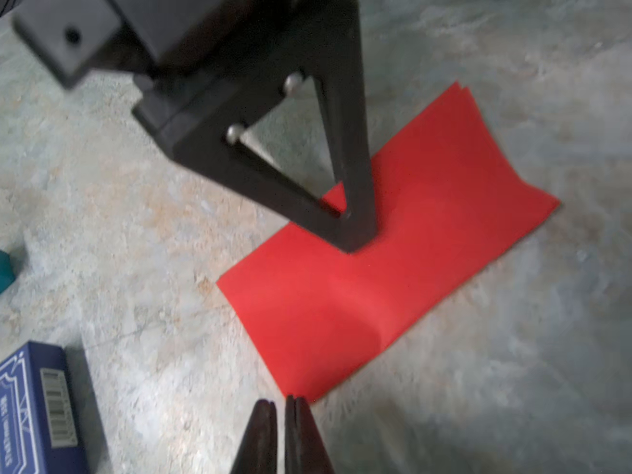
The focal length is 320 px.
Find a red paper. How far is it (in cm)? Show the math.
Position in the image: (325, 307)
Endpoints: (258, 350), (499, 151)
Span in pixels = sqrt((499 - 258)^2 + (350 - 151)^2) = 313 px
Physical span: about 12.2 cm
Depth = focal length * physical span / span in pixels = 320 * 12.2 / 313 = 12.5 cm
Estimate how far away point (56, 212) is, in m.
0.203
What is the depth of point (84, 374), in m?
0.148
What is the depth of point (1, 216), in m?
0.219
